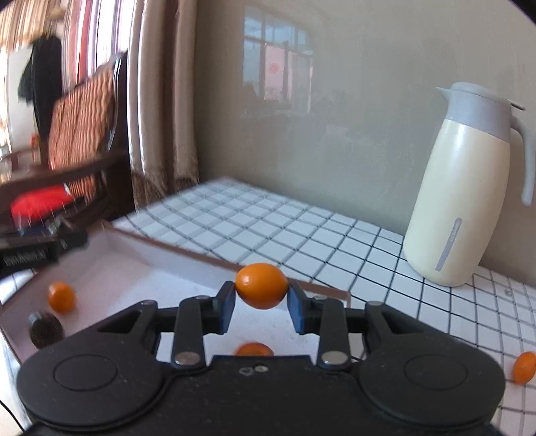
<question>Moving the orange kumquat toward the cream thermos jug: is that a move to the left or to the right in this view?</question>
<answer>right</answer>
<question>The tray near (x=134, y=278) is the destination. Which way should the cream thermos jug be pushed: left or right?</question>
<answer>left</answer>
<question>The tray near (x=134, y=278) won't move. To reach it, does the cream thermos jug go up or down in the image?</question>
<answer>down</answer>
<question>Ignoring left and right, is the cream thermos jug up or down from the orange kumquat in the picture?</question>
<answer>up</answer>
<question>i need to know: does the tray near (x=134, y=278) go farther from the camera or closer to the camera when it's moved to the orange kumquat?</question>
<answer>closer</answer>
<question>Along the camera's depth axis, is the cream thermos jug closer or farther than the orange kumquat?</question>
<answer>farther</answer>
